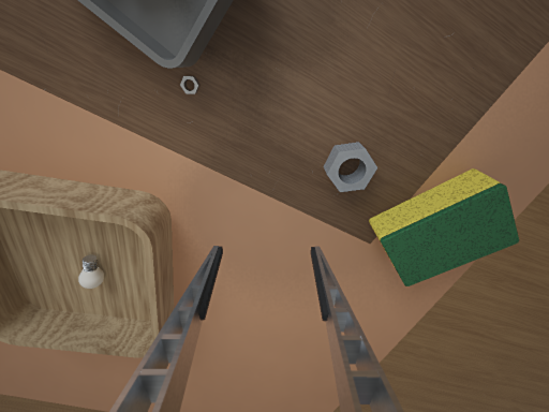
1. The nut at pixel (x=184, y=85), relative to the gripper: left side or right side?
left
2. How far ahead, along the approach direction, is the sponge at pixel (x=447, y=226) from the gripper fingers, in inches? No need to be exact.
around 4 in
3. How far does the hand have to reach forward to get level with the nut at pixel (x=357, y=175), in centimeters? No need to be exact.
around 12 cm
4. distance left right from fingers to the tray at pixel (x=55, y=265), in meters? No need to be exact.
left by 0.26 m
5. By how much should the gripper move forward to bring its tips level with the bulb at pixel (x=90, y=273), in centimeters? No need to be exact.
around 11 cm
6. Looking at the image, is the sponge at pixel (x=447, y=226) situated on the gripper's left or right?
right
